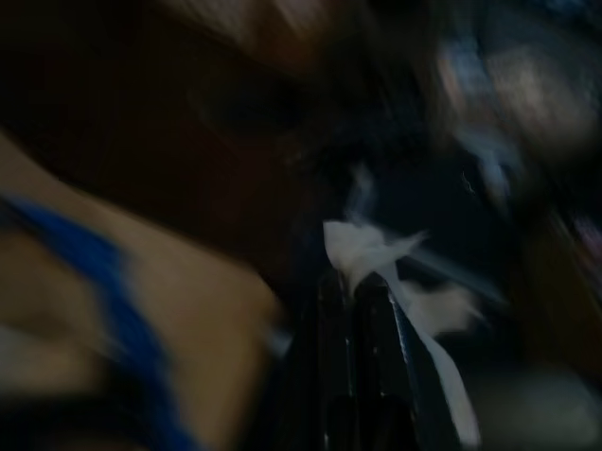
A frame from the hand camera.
Tell me the distance from the camera to the point at 378,387. -> 0.064 m
How far away from the viewer does the point at 335,355 sit? -> 0.071 m
how far away is the point at 332,292 from the camera in this shot -> 0.087 m
Could you estimate how far the point at 380,312 is from the camera? -> 0.080 m
